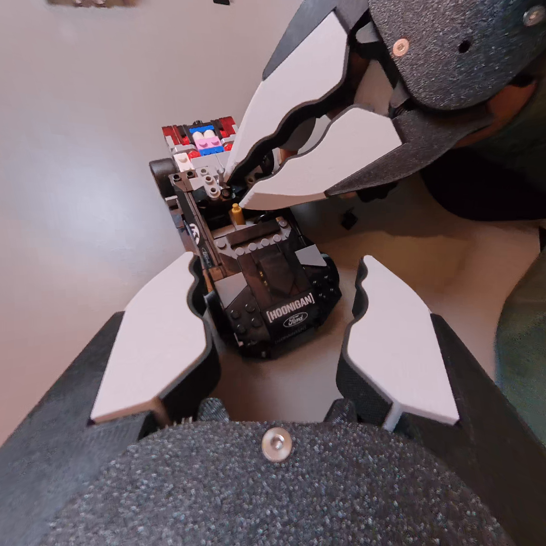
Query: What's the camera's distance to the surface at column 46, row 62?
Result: 0.189 m
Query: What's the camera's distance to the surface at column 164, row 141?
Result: 0.187 m
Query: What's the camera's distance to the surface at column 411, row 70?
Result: 0.100 m
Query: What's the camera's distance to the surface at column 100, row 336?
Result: 0.078 m
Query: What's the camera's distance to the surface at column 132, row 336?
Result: 0.078 m
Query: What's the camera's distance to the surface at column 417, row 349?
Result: 0.072 m
